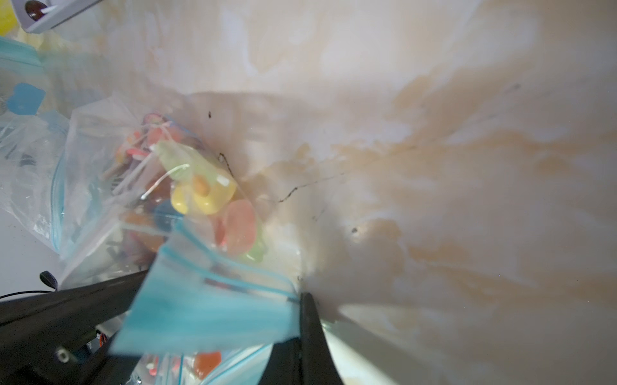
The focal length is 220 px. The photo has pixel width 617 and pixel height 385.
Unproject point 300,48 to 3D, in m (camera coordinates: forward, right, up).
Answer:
(0.074, 0.000, 0.044)

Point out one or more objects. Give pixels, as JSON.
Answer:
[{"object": "ziploc bag", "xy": [207, 310]}]

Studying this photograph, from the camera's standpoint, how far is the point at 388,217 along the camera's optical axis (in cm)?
7.0

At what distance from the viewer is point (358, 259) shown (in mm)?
80

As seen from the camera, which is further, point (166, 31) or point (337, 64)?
point (166, 31)

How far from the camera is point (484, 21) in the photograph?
4.9 cm

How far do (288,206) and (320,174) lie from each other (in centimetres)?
2.1

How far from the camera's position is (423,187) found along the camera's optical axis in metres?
0.063

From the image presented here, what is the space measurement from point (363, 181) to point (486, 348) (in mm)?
57

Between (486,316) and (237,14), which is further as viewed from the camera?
(237,14)

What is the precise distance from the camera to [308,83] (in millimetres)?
75

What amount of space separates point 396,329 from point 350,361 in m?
0.030

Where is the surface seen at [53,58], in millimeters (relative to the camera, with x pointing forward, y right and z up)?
(219, -253, 122)

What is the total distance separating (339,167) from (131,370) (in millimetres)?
134

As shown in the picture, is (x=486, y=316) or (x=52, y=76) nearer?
(x=486, y=316)

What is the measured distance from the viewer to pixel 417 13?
0.055m

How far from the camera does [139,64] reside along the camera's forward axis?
0.132m

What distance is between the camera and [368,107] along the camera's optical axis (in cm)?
6.6
